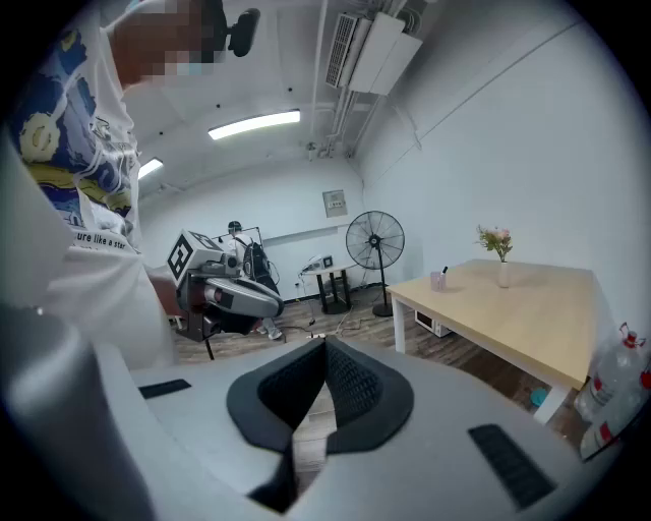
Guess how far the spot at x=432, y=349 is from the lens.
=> about 1109 mm
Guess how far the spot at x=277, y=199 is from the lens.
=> about 3055 mm
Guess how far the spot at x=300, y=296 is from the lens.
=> about 3258 mm
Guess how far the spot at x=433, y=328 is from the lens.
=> about 1307 mm
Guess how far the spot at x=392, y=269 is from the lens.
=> about 2879 mm
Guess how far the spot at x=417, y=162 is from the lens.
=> about 1561 mm
